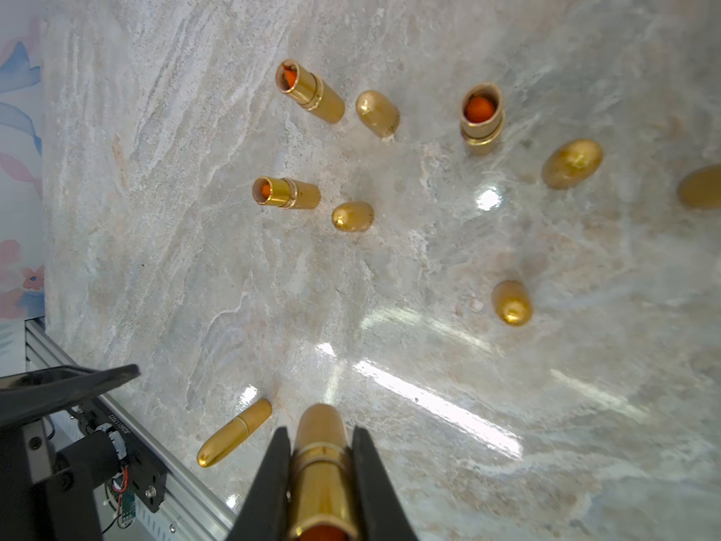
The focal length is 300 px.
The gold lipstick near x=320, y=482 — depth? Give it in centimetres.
Around 6.8 cm.

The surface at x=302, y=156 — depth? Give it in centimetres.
Depth: 23.2 cm.

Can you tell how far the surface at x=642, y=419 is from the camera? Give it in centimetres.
It's roughly 17.8 cm from the lens.

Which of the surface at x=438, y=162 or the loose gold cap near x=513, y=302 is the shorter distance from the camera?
The loose gold cap near x=513, y=302 is nearer.

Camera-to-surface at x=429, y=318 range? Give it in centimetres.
Close to 21.2 cm.

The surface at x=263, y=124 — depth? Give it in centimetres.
24.1 cm or so.

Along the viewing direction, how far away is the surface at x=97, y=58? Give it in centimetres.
31.1 cm or so.

